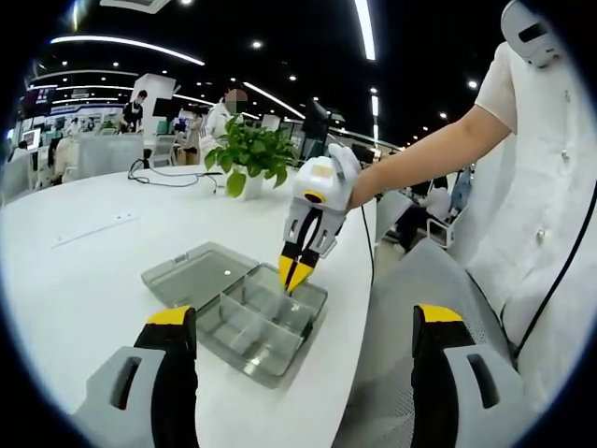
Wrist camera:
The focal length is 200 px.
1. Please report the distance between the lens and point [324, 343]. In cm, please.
23.4 centimetres.
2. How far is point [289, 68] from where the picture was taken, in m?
Approximately 3.344 metres.
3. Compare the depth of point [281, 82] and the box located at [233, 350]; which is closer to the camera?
The box located at [233, 350] sits closer.
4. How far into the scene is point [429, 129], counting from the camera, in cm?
Roughly 389.3 centimetres from the viewpoint.
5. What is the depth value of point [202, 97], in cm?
Roughly 434.8 centimetres.
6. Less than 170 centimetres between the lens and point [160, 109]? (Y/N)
N
